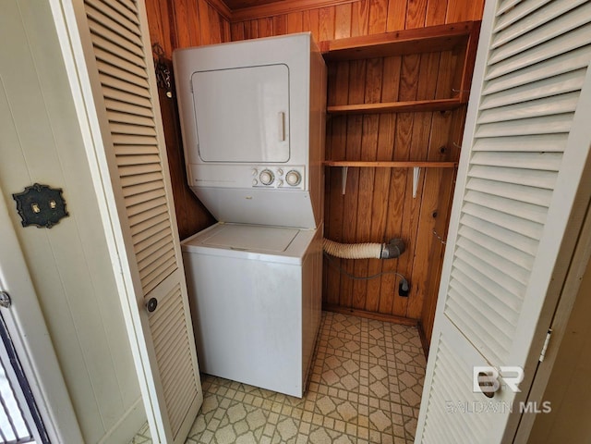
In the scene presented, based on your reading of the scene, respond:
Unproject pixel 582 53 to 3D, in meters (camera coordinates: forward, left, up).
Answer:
(0.50, -0.57, 0.33)

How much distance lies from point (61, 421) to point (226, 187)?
1.30 metres

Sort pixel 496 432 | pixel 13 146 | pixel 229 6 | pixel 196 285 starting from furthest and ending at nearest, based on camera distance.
pixel 229 6 → pixel 196 285 → pixel 13 146 → pixel 496 432

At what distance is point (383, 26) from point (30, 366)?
2.69 m

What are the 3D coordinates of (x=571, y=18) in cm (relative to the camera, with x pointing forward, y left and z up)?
(51, -56, 41)

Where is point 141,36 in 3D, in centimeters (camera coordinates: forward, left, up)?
(102, 63, 76)

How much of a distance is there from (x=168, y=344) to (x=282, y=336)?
607mm

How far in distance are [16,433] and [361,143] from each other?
2.58 meters

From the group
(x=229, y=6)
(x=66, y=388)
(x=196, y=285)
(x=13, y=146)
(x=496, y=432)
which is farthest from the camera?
(x=229, y=6)

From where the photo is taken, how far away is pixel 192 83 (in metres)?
1.44

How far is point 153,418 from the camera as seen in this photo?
3.90ft

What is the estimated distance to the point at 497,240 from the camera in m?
0.71

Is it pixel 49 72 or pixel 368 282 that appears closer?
pixel 49 72

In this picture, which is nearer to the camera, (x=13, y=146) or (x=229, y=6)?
(x=13, y=146)

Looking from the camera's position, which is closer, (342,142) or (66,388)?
(66,388)

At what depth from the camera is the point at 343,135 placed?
2100mm

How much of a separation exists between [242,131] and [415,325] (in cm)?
223

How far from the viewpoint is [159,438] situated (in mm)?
1219

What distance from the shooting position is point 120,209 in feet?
3.06

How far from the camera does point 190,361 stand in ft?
4.85

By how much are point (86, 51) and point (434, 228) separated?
229cm

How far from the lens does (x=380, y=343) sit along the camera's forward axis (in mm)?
2133

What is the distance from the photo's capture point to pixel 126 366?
1373 millimetres
